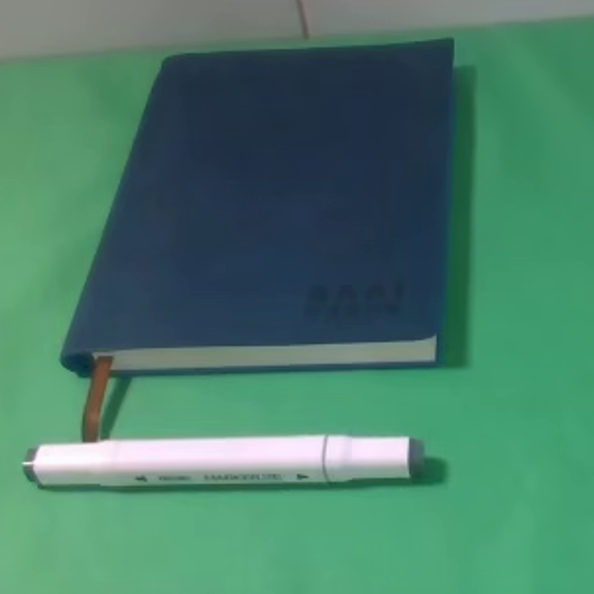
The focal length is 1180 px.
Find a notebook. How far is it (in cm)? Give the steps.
Pixel: (274, 240)
Edges: (110, 212), (448, 201)
Apparent span = sqrt((448 - 110)^2 + (212 - 201)^2) = 338 px
Actual span: about 15.8 cm
Depth = focal length * actual span / apparent span = 1180 * 15.8 / 338 = 55.2 cm
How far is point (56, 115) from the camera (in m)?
0.64
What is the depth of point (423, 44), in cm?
62.7
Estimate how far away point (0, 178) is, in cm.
60.4
